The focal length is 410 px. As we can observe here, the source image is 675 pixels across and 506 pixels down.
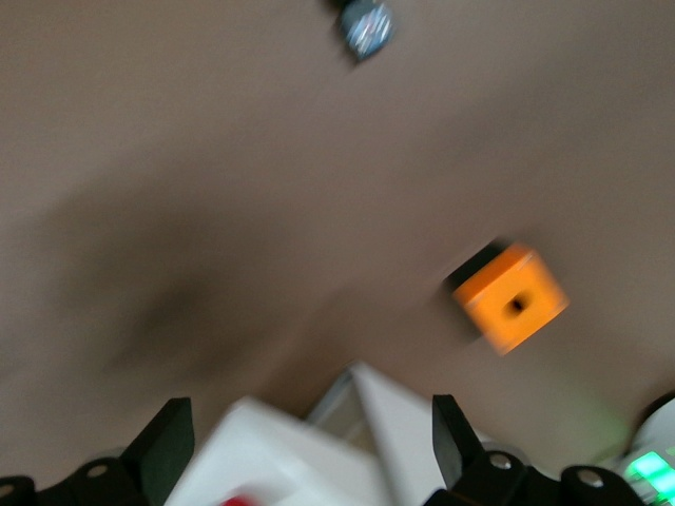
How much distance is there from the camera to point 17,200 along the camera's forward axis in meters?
0.374

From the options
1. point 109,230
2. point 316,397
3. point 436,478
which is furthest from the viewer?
point 316,397

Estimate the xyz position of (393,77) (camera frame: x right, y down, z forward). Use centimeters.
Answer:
(5.1, -16.9, 38.7)

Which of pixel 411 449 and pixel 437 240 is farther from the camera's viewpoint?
pixel 437 240

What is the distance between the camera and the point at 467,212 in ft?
1.435

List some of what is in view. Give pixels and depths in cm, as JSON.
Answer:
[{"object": "orange box", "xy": [510, 297], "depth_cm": 40.2}]

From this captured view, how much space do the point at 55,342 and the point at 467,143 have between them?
0.472 metres

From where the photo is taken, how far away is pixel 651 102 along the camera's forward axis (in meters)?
0.427

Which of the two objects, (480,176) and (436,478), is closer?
(436,478)

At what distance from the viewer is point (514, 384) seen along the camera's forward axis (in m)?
0.514

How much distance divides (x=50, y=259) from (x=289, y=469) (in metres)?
0.307

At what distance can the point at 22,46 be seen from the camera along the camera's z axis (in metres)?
0.342

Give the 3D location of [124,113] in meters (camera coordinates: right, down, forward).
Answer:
(-0.195, -0.128, 0.366)

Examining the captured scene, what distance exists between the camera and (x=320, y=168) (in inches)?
15.90

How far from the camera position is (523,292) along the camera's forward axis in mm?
403

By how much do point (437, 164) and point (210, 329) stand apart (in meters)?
0.295

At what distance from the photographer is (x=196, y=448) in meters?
0.477

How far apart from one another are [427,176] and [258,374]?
0.286 meters
